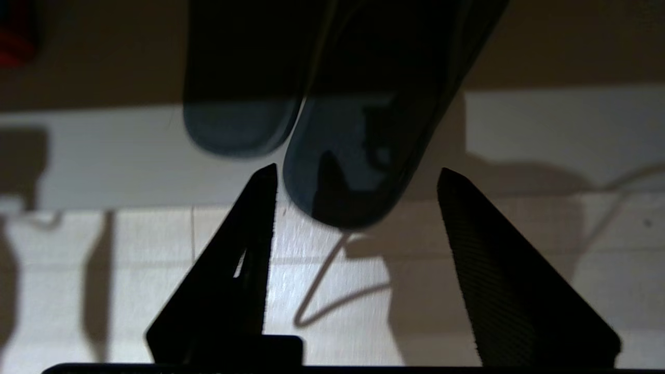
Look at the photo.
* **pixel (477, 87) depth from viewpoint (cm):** 23.4
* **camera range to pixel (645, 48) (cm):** 23.3
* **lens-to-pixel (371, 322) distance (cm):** 30.3
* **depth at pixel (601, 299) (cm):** 30.1
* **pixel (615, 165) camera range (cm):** 23.3
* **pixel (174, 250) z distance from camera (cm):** 30.8
